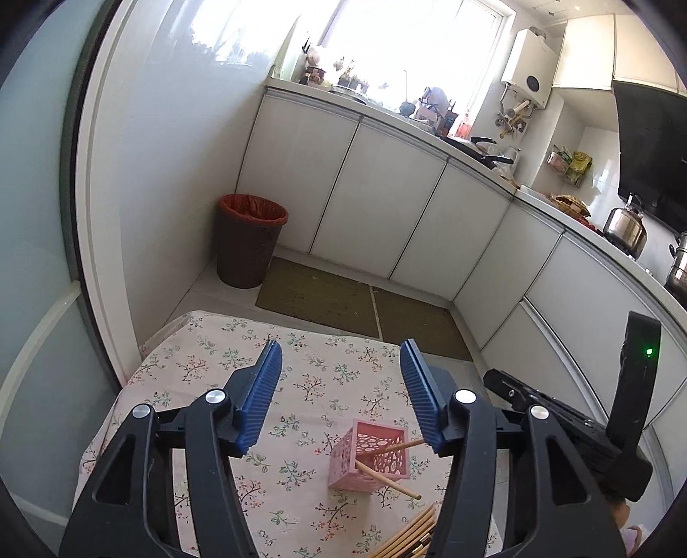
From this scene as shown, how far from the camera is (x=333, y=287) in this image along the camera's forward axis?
119.3 centimetres

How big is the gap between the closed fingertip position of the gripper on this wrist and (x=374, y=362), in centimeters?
41.0

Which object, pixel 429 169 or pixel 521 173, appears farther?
pixel 521 173

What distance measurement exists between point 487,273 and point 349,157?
0.821 metres

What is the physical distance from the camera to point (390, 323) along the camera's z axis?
3.708 feet

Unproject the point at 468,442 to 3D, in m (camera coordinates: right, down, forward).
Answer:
(0.032, 0.042, 0.053)

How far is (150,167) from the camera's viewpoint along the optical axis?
37.8 centimetres

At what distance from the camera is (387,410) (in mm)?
436

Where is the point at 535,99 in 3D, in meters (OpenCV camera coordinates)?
(1.222, -1.153, 1.037)

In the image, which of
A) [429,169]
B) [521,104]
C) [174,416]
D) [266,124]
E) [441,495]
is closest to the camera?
[174,416]

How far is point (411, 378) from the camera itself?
0.301 feet

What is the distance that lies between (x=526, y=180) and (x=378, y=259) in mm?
1093

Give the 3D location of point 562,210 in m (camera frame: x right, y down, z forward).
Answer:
(1.138, -0.368, 0.986)

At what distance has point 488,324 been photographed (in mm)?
1038

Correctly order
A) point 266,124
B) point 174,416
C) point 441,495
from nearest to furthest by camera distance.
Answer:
point 174,416
point 441,495
point 266,124

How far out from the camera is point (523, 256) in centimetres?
92.5

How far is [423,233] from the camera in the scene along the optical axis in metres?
1.144

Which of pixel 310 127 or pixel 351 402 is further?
pixel 310 127

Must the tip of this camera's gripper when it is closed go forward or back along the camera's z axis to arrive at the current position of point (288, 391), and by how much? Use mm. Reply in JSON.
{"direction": "forward", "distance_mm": 269}

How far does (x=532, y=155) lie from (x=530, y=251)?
0.862 meters

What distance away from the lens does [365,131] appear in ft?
2.973

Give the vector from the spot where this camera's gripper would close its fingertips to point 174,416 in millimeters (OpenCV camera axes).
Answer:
(-60, 13, -60)

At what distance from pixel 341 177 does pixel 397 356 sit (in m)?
0.749

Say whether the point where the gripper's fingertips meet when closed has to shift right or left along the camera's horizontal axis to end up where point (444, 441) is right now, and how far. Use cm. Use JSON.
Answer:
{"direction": "right", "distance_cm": 2.8}

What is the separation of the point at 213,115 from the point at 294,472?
2.603 ft

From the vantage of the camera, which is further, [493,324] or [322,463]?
[493,324]

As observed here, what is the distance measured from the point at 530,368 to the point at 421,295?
0.701 meters
